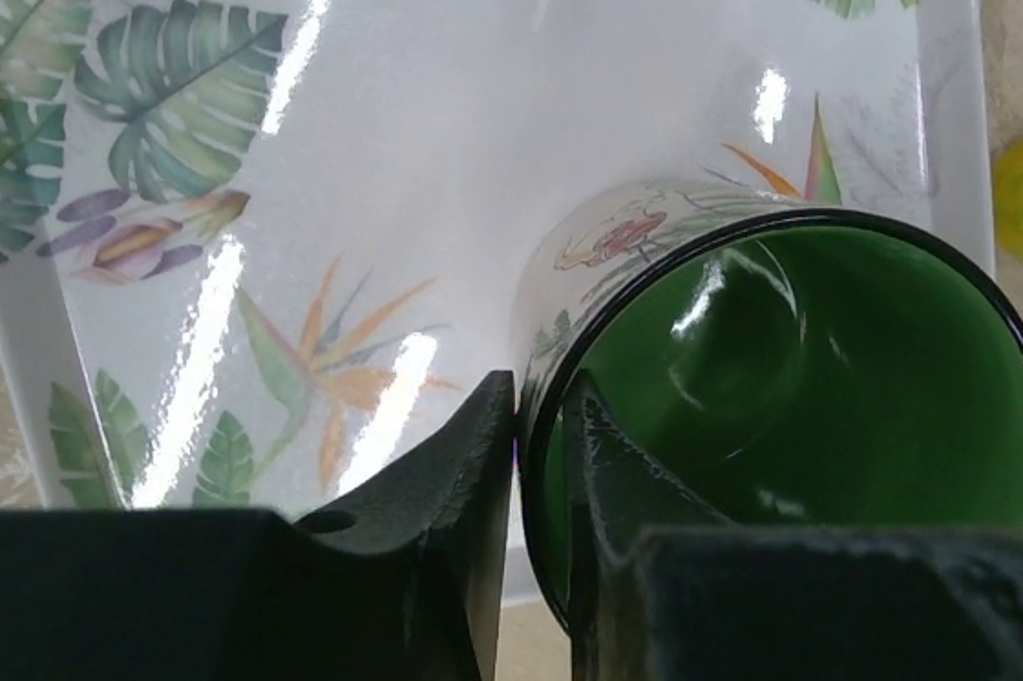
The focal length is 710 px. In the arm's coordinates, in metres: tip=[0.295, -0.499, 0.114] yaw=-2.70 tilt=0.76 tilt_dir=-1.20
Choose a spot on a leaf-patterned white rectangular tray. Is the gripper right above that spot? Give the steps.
Leaf-patterned white rectangular tray: at (311, 68)
Spot straight below the gripper: (539, 384)
Offset right in the image ≈ -0.066 m
Offset up in the image ≈ 0.080 m
Image right, in the arm's axes = (cos(yaw), sin(yaw)) = (cos(-2.70), sin(-2.70)) = (-0.904, -0.427)
Image up, in the arm's axes = (-sin(yaw), cos(yaw)) = (0.427, -0.904)
Move = offset right × image right + offset up × image up = -0.066 × (-0.904, -0.427) + 0.080 × (0.427, -0.904) = (0.094, -0.044) m
Goal = tip + move = (0.295, -0.499) + (0.094, -0.044) = (0.389, -0.543) m
Length of the move = √(0.094² + (-0.044)²) = 0.104 m
Lined up (within 0.02 m)? 0.104 ≥ 0.02, so no
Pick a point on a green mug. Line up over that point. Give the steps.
Green mug: at (815, 364)
Spot straight below the gripper: (539, 384)
Offset right in the image ≈ 0.080 m
Offset up in the image ≈ -0.007 m, ignoring height (the point only appears above the landing spot because of the viewpoint)
Image right, in the arm's axes = (cos(yaw), sin(yaw)) = (cos(-2.70), sin(-2.70)) = (-0.904, -0.427)
Image up, in the arm's axes = (-sin(yaw), cos(yaw)) = (0.427, -0.904)
Move = offset right × image right + offset up × image up = 0.080 × (-0.904, -0.427) + (-0.007) × (0.427, -0.904) = (-0.075, -0.028) m
Goal = tip + move = (0.295, -0.499) + (-0.075, -0.028) = (0.220, -0.527) m
Length of the move = √((-0.075)² + (-0.028)²) = 0.080 m
Lined up to begin with (within 0.02 m)? 0.080 ≥ 0.02, so no
